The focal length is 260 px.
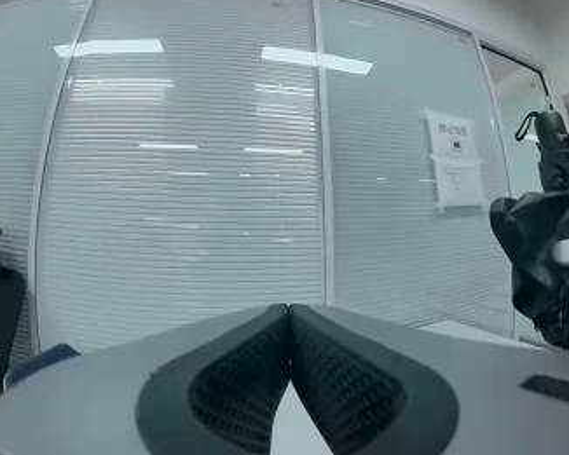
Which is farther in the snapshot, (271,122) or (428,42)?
(428,42)

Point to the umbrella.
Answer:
[547, 265]

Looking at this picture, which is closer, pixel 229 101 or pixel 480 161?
pixel 229 101

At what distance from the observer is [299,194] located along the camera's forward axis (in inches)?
36.22

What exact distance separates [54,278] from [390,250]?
121.1 centimetres

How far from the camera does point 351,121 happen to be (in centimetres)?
96.2

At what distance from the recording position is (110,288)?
0.796 m

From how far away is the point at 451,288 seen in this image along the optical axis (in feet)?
3.434

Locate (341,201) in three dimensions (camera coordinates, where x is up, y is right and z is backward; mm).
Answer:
(93, 207, -951)

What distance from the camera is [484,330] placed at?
1090 mm

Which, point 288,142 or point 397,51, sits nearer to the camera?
point 288,142

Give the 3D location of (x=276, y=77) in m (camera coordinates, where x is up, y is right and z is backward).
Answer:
(0.571, -0.032, -0.904)

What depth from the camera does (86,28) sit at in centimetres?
74.5

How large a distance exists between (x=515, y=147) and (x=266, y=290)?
5.164 feet

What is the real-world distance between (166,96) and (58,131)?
0.429 metres

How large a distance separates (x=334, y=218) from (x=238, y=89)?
59.5cm

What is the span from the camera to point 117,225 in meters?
0.801

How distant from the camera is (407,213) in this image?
100.5 centimetres
